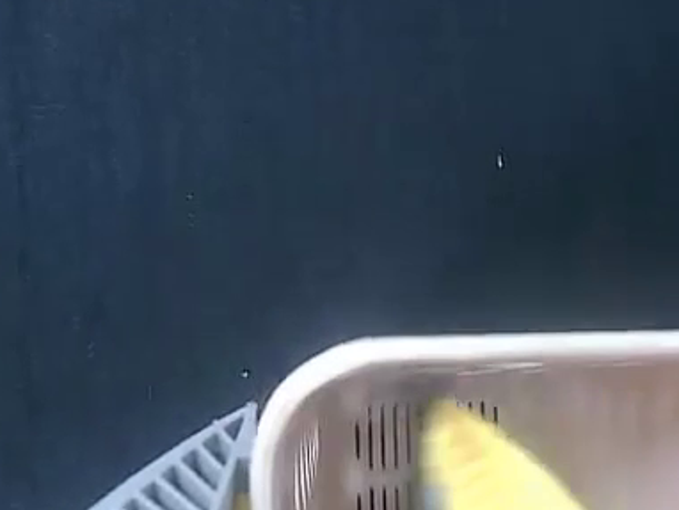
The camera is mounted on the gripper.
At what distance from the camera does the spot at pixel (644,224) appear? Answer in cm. I'd estimate 27 centimeters.
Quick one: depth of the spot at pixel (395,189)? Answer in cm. 27 centimeters, roughly.
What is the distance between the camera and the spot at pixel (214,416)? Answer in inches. It's roughly 10 inches from the lens.
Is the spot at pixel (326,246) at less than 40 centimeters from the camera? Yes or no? yes
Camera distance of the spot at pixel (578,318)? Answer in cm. About 26 centimeters from the camera.
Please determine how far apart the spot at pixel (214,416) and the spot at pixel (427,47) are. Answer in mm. Close to 142 millimeters.
